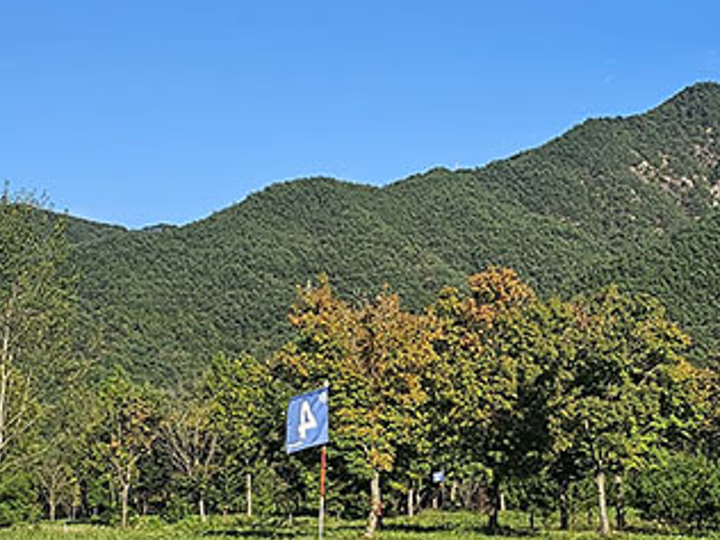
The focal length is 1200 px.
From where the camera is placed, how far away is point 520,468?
2211 inches

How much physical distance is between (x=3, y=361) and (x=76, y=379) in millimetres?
18024

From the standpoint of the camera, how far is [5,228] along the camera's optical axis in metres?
61.2

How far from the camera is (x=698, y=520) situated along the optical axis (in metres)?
71.3

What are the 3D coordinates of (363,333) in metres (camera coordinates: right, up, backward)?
(0.08, -2.98, -56.64)

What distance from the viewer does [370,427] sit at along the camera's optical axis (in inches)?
2086

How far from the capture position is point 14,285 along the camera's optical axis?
61.5m

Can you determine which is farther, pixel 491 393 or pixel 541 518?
pixel 541 518

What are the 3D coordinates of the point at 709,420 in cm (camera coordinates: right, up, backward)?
(2201, -947, -7890)

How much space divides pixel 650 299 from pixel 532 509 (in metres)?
18.9

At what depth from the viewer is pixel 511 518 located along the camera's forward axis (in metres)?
73.5

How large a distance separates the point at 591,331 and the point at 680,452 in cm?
3356

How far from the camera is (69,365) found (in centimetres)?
7049

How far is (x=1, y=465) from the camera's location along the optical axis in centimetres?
6618

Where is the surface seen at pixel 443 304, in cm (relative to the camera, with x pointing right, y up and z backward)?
(503, -209, -7513)

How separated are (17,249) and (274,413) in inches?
672

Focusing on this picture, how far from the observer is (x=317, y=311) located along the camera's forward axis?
57274 mm

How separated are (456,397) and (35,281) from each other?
22.8 m

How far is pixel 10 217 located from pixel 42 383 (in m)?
12.4

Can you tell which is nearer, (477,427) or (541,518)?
(477,427)
